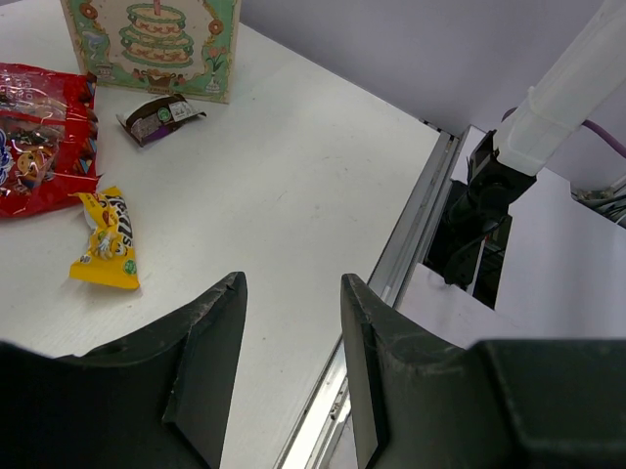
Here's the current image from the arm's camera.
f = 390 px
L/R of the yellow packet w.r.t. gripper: left
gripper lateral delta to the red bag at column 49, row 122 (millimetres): 285 to the left
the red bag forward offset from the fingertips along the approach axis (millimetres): 288
